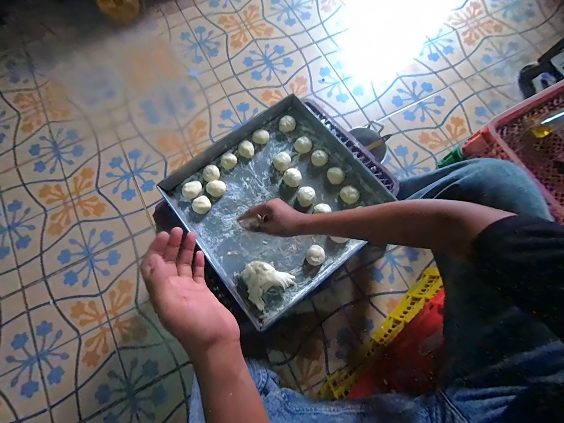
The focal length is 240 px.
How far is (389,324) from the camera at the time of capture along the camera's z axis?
81.4 cm

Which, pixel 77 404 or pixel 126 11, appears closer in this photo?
pixel 77 404

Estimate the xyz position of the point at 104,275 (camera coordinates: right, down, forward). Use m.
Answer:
(-0.647, 0.232, 0.876)

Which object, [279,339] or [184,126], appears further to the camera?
[184,126]

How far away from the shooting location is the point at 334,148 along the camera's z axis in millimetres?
688

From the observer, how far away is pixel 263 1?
1.240 metres

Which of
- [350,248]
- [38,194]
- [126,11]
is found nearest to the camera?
[350,248]

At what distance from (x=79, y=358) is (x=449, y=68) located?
1.871m

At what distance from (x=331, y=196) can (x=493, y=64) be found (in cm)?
117.1

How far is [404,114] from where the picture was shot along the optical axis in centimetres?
103.1

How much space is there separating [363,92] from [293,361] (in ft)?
3.663

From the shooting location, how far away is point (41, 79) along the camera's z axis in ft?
3.632

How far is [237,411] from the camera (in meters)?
0.250

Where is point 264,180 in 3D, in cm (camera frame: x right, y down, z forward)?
(-5.1, -8.8, 67.7)

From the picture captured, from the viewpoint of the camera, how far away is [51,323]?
2.703 feet

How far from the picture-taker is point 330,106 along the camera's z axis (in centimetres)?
106.5

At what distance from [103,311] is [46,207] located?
1.552 ft

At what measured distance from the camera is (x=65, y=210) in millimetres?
925

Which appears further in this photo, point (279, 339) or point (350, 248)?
point (279, 339)

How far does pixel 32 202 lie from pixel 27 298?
0.356 m

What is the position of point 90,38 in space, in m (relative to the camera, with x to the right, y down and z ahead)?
(-0.901, -0.813, 1.135)

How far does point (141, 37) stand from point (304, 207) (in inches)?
45.50

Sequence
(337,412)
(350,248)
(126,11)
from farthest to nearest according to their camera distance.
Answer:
(126,11)
(350,248)
(337,412)
